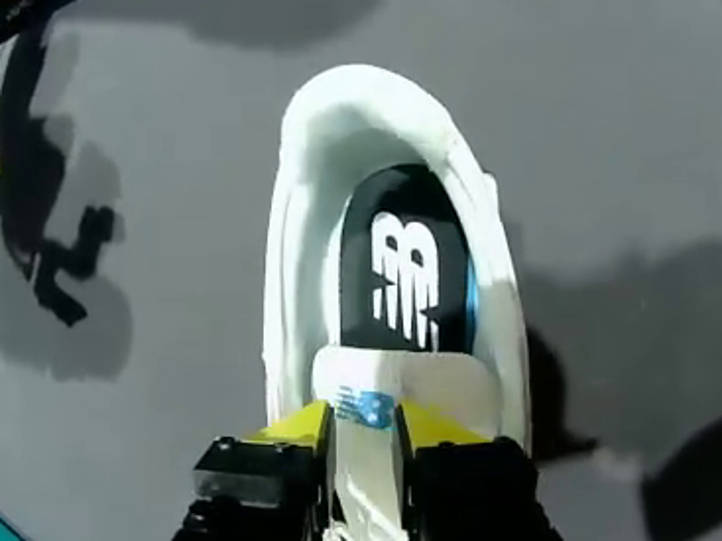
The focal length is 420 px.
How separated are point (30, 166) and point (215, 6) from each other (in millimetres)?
232

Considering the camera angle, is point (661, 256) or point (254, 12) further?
point (254, 12)

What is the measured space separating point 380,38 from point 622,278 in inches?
7.83

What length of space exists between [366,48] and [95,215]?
228 mm

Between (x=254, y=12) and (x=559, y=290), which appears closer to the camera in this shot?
(x=559, y=290)

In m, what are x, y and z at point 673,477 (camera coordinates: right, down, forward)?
(0.176, 0.122, 0.167)

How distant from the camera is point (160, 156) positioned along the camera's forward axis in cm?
25.7

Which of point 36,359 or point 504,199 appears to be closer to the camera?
point 504,199

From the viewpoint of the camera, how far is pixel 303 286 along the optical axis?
141 mm

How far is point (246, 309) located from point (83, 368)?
15.6cm

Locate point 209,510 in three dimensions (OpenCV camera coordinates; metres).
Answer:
(-0.029, 0.045, 0.066)

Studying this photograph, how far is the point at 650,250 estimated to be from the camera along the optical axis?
0.184 meters

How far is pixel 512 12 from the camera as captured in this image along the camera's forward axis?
212 millimetres

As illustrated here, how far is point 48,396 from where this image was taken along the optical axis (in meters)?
0.267

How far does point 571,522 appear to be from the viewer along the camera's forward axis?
17.9 centimetres

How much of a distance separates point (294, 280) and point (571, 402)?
15.4 cm

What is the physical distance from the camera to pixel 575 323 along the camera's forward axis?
0.191 metres

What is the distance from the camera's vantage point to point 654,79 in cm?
18.9

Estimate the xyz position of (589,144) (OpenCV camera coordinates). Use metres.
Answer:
(0.125, -0.068, 0.197)

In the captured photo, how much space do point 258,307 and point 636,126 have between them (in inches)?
9.48

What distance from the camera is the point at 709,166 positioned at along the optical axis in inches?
6.97
